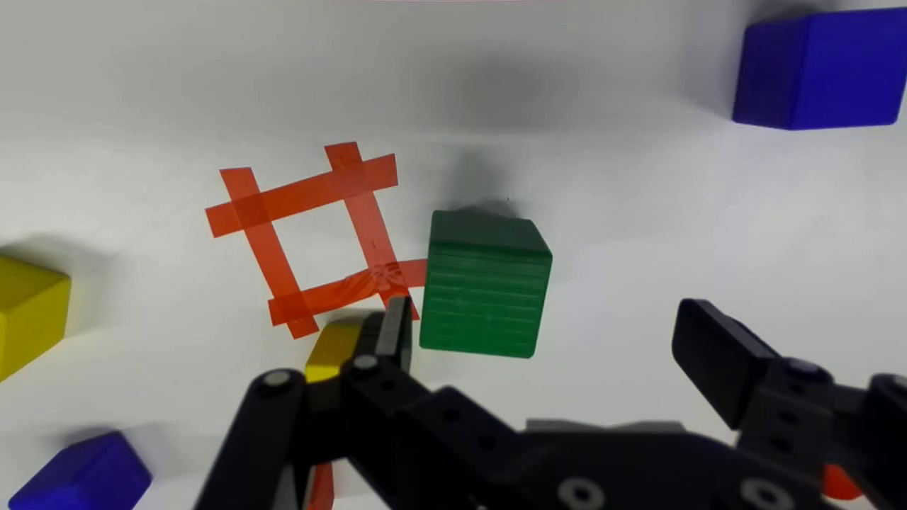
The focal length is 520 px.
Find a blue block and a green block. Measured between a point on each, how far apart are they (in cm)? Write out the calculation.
Blue block: pixel (823, 61), depth ≈ 22.2 cm
Green block: pixel (489, 253), depth ≈ 20.7 cm
Difference in the image plane ≈ 16.6 cm
Depth difference = 22.2 − 20.7 = 1.5 cm
Straight-line distance = √(difference in the image plane² + depth difference²) = √(16.6² + 1.5²) = 16.7 cm
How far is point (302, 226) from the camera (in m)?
0.303
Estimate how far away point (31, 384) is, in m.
0.343
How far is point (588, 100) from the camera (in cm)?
27.8
